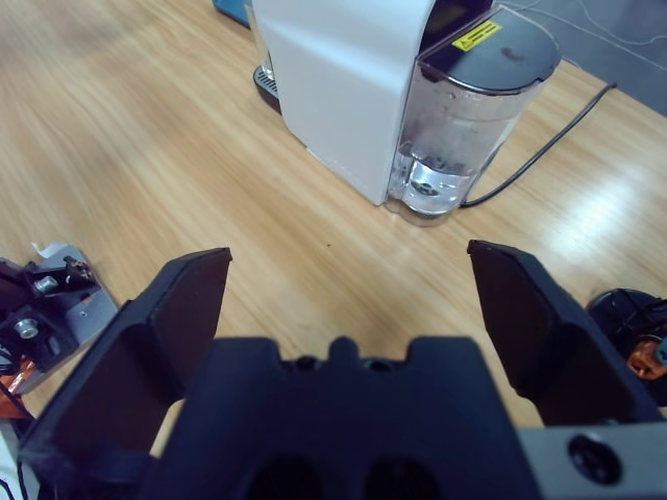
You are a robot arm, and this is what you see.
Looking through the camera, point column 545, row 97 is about 44 centimetres away.
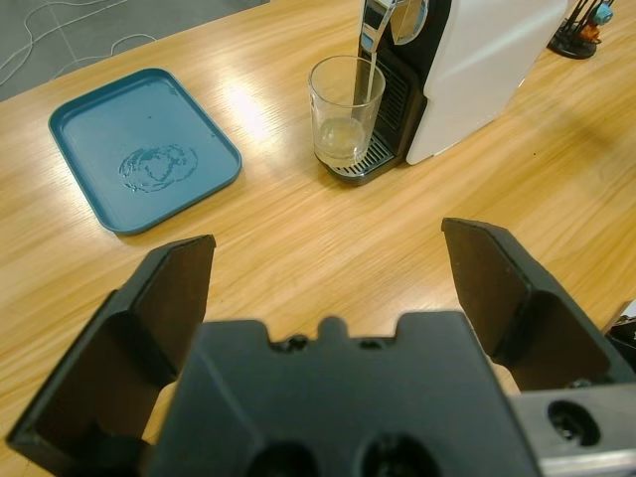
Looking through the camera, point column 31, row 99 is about 40 centimetres away.
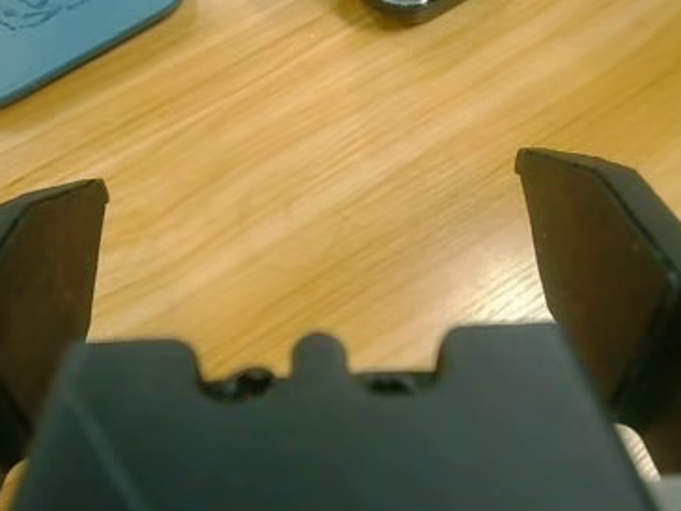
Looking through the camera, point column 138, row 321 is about 29 centimetres away.
